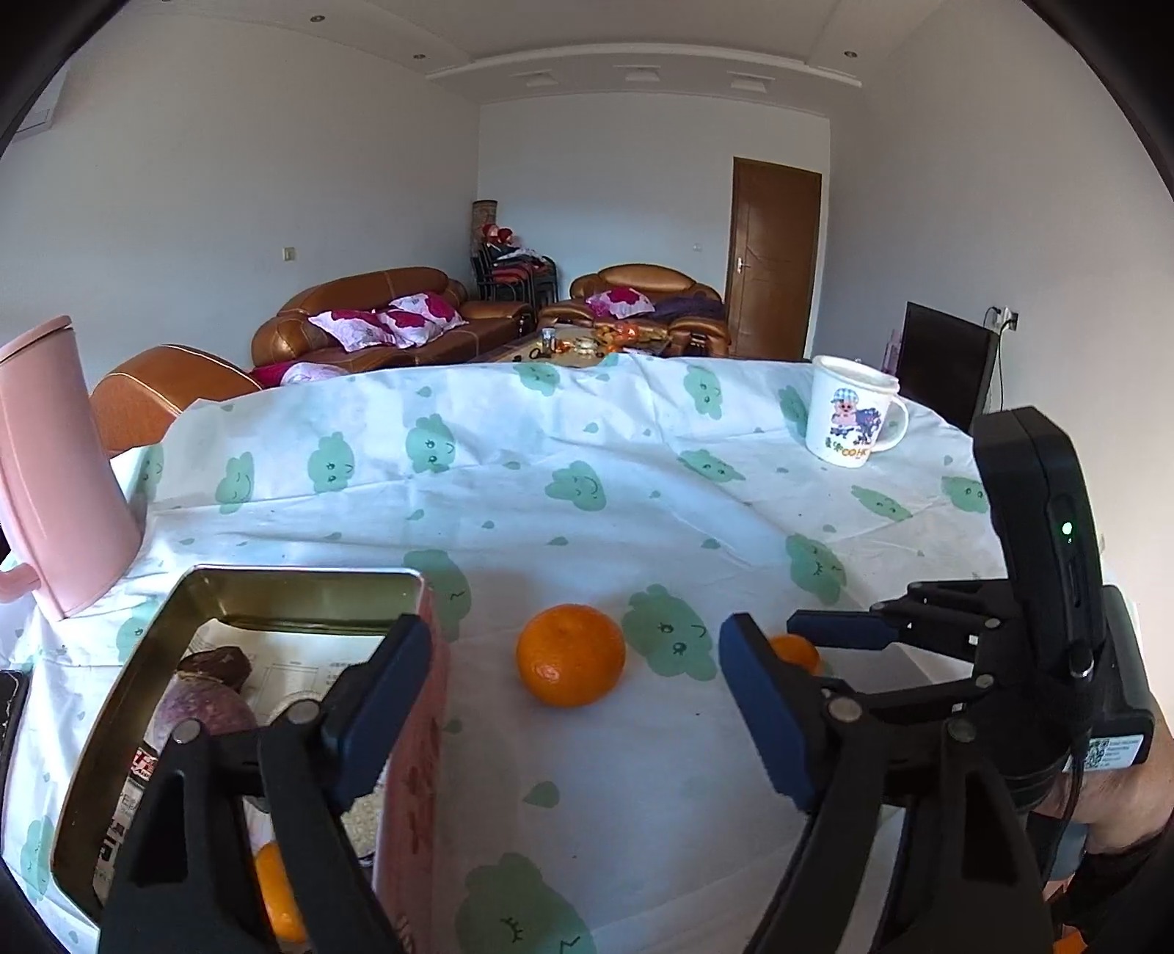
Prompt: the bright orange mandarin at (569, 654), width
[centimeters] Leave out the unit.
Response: 5

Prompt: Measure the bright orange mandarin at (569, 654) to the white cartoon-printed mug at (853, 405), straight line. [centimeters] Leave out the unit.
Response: 37

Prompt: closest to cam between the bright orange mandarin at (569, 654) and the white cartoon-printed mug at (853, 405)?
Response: bright orange mandarin

